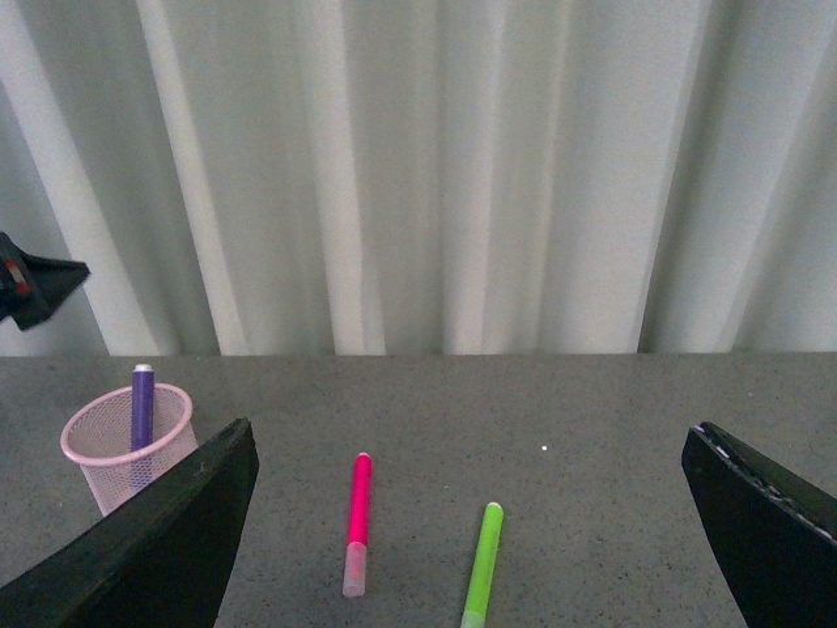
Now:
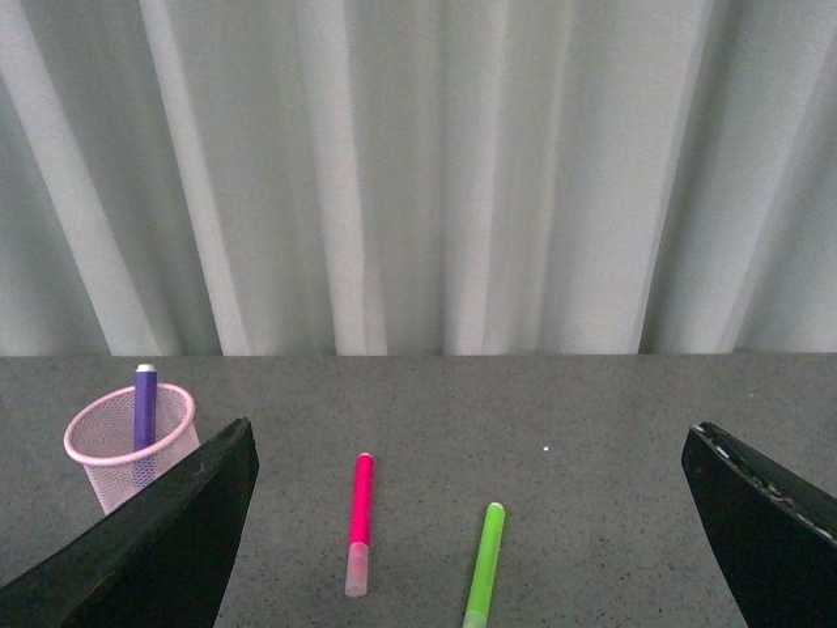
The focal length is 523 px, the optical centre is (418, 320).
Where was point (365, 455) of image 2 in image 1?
[363, 455]
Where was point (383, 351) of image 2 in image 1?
[382, 350]
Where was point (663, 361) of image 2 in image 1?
[662, 360]
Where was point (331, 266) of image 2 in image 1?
[329, 265]
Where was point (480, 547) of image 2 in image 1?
[478, 547]
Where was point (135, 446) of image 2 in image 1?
[132, 447]
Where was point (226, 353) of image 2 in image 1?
[225, 353]
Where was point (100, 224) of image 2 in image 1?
[97, 224]
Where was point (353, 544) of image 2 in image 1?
[351, 544]
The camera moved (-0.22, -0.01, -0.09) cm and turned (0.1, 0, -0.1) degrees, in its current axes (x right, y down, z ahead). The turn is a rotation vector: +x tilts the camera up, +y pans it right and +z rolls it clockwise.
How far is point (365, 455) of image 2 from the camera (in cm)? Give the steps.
Same point in image 1: (363, 455)
Lens distortion: small
Corrected for the turn = (363, 455) rotated by (-0.1, 0, 0.1) degrees = (363, 456)
Disparity in x = 363 - 365 = -2 px, too small to triangulate
Depth by eye ≈ 47.7 cm
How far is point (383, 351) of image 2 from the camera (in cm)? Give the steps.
Same point in image 1: (382, 350)
Lens distortion: small
Corrected for the turn = (382, 350) rotated by (-0.1, 0, 0.1) degrees = (382, 351)
Disparity in x = 382 - 383 = -1 px, too small to triangulate
Depth by eye ≈ 65.8 cm
